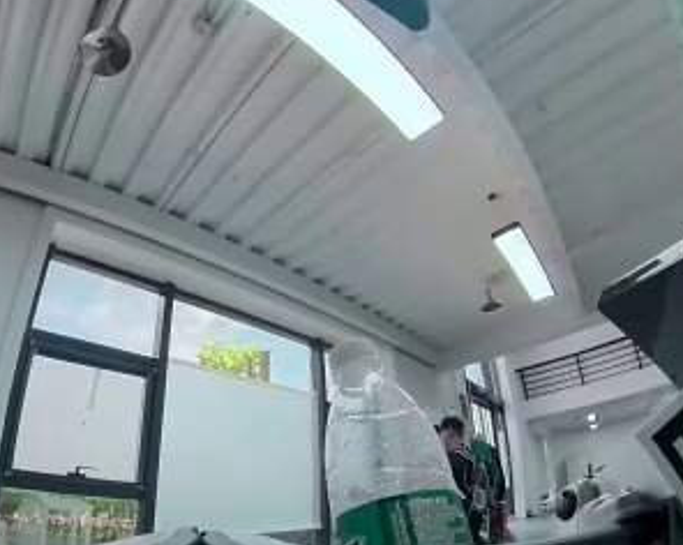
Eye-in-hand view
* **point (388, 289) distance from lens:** 3.52 metres
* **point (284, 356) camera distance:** 3.15 metres
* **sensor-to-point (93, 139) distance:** 1.67 metres
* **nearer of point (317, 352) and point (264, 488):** Point (264, 488)
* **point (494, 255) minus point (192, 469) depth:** 1.33 metres
